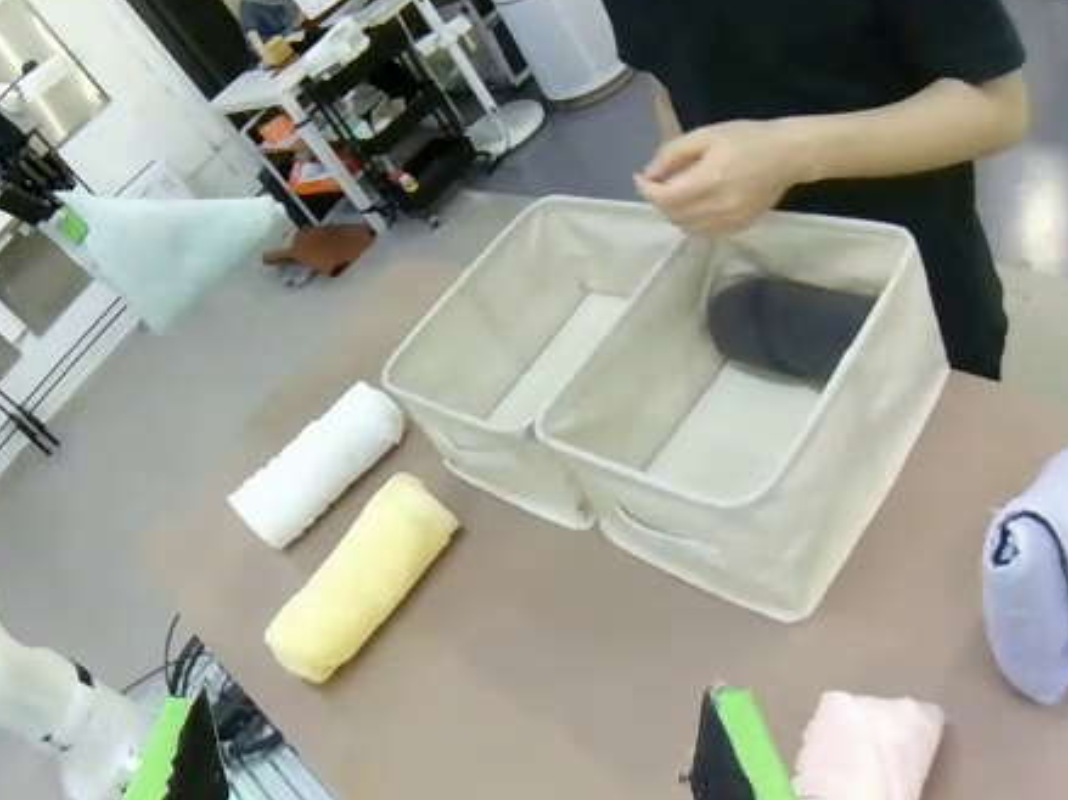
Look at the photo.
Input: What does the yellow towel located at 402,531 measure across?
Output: 8.0 cm
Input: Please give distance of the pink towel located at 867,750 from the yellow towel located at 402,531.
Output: 47.3 cm
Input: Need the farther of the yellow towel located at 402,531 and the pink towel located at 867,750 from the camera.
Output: the yellow towel
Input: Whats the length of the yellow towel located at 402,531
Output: 21.0 cm
